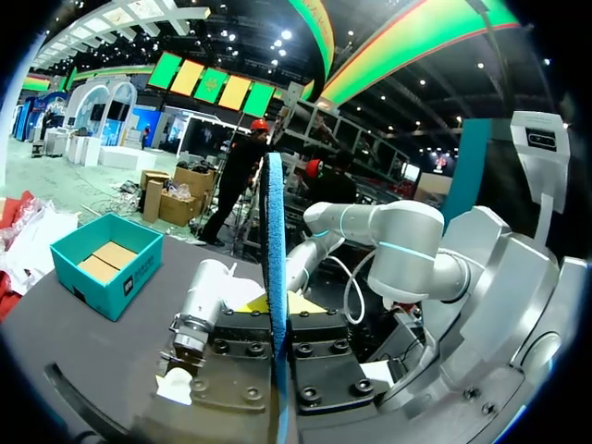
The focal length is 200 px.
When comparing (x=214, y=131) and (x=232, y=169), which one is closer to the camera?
(x=232, y=169)

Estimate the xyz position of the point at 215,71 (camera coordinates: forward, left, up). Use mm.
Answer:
(4744, 2428, 4959)

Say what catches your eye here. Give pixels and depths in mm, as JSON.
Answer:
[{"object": "insole", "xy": [275, 268], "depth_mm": 85}]

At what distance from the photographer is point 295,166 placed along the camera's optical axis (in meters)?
2.257

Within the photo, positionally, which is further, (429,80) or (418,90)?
(418,90)

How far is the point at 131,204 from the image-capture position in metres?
2.552

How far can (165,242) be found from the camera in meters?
0.827

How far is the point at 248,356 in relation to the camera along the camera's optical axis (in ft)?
0.210

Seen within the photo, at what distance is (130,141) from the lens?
167.74 inches

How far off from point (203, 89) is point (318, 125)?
208.76 inches

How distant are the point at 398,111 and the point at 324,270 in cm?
604.3

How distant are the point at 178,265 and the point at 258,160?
1820 mm

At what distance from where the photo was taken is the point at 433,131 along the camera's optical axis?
5065 millimetres

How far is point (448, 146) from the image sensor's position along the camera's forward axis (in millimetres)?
5181

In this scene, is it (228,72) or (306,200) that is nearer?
(306,200)

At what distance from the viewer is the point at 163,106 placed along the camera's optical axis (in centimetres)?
467.7

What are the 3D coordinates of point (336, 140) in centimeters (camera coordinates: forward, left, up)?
(217.2, -56.4, 97.8)

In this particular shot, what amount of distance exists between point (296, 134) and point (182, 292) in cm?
201.3
